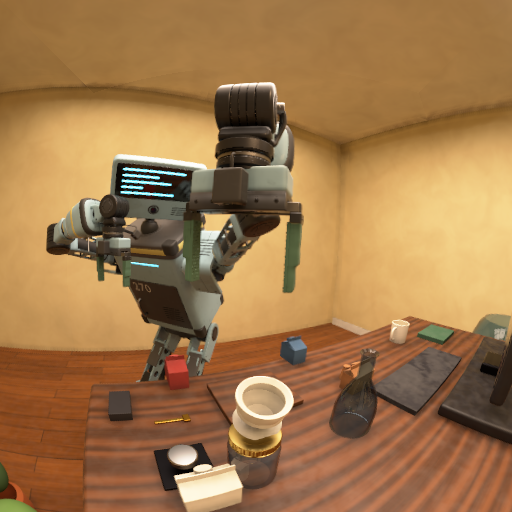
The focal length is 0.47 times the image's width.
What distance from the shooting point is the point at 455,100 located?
141.4 cm

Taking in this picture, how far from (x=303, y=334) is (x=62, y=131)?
359.9 centimetres

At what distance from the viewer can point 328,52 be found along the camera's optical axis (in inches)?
52.93

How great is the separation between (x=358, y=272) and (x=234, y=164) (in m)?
3.115

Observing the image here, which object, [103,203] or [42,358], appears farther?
[42,358]

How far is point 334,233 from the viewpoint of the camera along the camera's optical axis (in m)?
3.282

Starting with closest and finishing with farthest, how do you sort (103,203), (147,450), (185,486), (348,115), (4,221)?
(185,486)
(147,450)
(103,203)
(4,221)
(348,115)

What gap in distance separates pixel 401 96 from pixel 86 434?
299.8cm

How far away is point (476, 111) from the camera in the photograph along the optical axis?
1401 millimetres

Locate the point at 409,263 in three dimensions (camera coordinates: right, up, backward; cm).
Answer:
(173.2, -8.5, -234.1)

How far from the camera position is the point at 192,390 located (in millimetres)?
620

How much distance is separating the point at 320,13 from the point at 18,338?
3750mm

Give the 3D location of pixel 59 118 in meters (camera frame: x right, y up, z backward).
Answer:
(-1.926, 1.348, -1.526)

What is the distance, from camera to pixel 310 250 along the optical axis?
10.138 ft

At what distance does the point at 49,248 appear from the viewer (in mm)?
598

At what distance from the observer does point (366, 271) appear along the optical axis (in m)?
2.894

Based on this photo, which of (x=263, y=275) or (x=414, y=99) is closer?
(x=414, y=99)

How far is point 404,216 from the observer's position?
2.392m

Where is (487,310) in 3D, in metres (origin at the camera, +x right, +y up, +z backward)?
(2.190, -0.516, -1.488)

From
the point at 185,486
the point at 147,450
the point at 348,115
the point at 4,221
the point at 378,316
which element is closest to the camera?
the point at 185,486

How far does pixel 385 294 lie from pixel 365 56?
8.303 ft

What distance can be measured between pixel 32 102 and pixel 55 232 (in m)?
2.304
